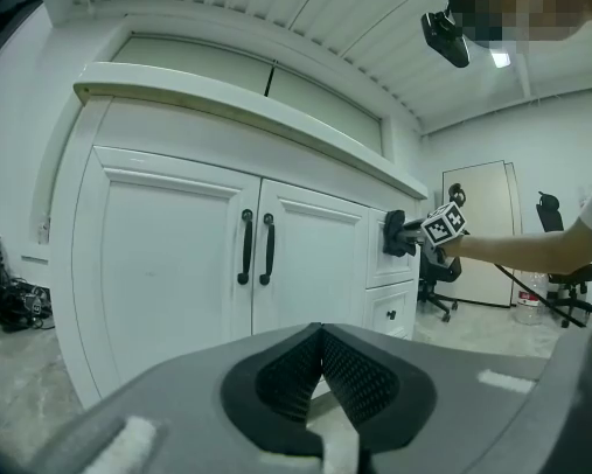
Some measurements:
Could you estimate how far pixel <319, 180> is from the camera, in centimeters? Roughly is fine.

36 centimeters

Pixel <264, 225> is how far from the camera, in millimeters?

301 millimeters

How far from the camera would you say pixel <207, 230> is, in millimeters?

259 millimeters

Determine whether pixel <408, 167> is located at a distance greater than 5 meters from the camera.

nope

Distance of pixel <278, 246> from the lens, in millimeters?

314 millimeters

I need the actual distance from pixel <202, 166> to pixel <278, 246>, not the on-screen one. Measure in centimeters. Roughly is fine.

18 centimeters

